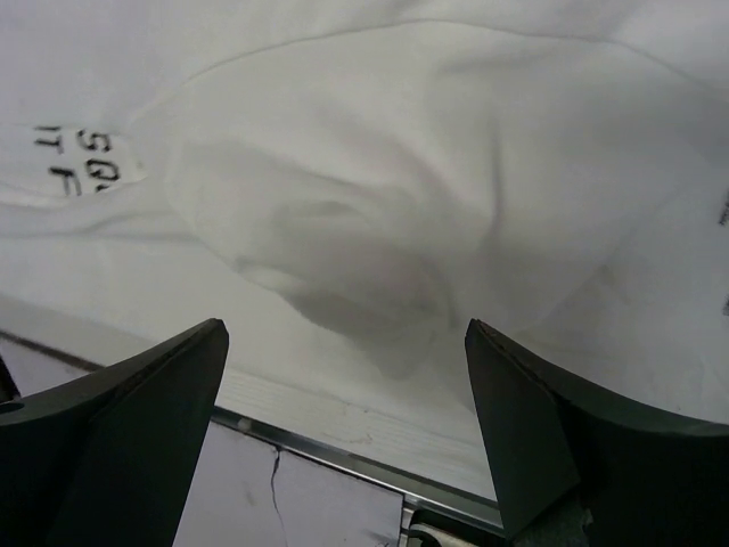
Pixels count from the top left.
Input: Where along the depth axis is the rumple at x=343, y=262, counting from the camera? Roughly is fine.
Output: 220 mm
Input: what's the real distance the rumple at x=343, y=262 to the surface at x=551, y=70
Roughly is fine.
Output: 120 mm
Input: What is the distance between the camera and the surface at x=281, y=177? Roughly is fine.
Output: 210 mm
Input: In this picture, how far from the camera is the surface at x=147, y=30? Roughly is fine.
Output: 199 mm
